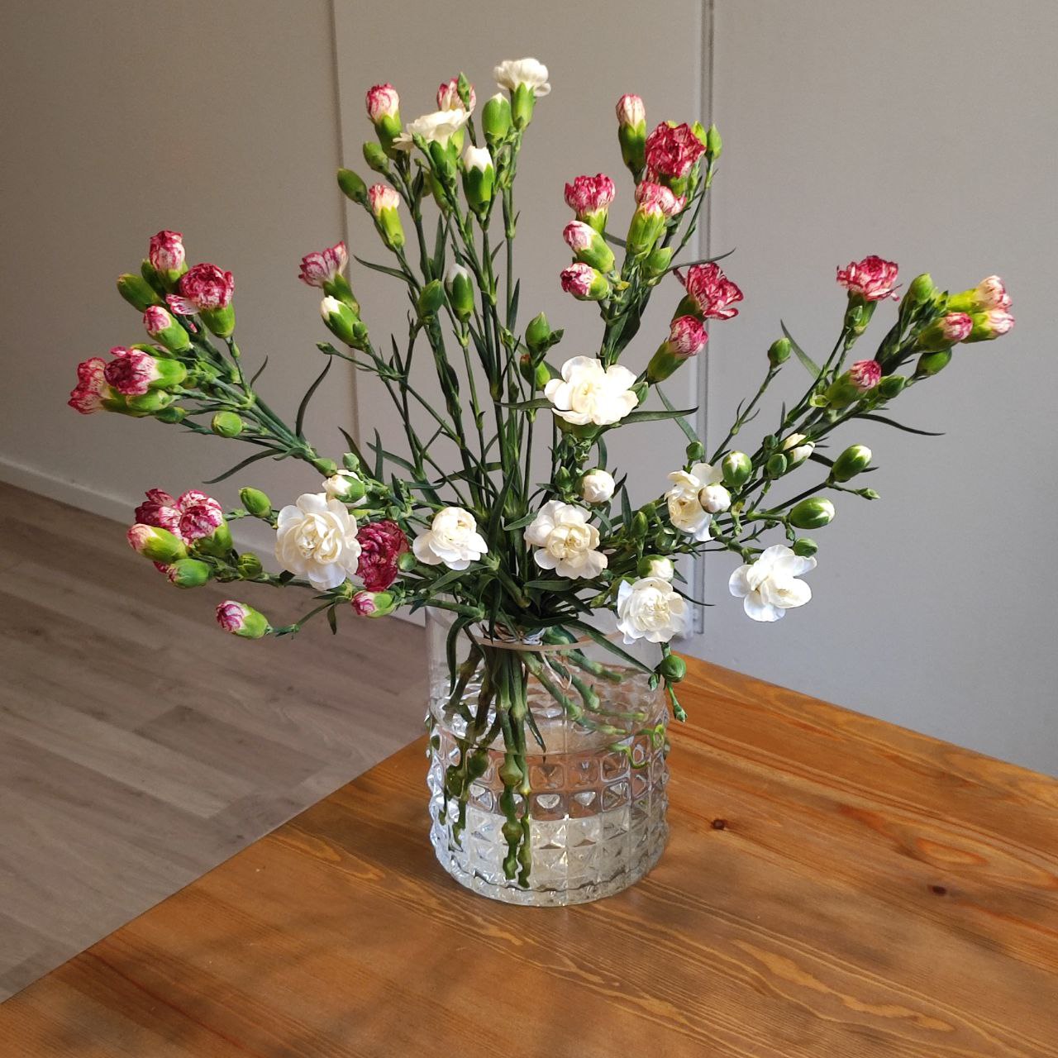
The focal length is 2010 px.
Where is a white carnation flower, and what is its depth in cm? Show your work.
Pixel: (317, 540)
Opposite edges: (297, 498), (337, 585)
Size in pixels = √((337 − 297)² + (585 − 498)²) = 96 px
Physical size ≈ 4.7 cm
Distance = focal length × physical size / size in pixels = 2010 × 4.7 / 96 = 98.4 cm
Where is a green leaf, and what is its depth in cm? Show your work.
Pixel: (899, 426)
Opposite edges: (855, 416), (943, 436)
Size in pixels = √((943 − 855)² + (436 − 416)²) = 90 px
Physical size ≈ 4.4 cm
Distance = focal length × physical size / size in pixels = 2010 × 4.4 / 90 = 98.3 cm
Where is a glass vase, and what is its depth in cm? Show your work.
Pixel: (559, 779)
Opposite edges: (446, 612), (603, 895)
Size in pixels = √((603 − 446)² + (895 − 612)²) = 324 px
Physical size ≈ 18.7 cm
Distance = focal length × physical size / size in pixels = 2010 × 18.7 / 324 = 116.0 cm
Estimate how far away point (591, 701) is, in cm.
113.9
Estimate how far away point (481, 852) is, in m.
1.182
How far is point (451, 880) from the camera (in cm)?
121.2
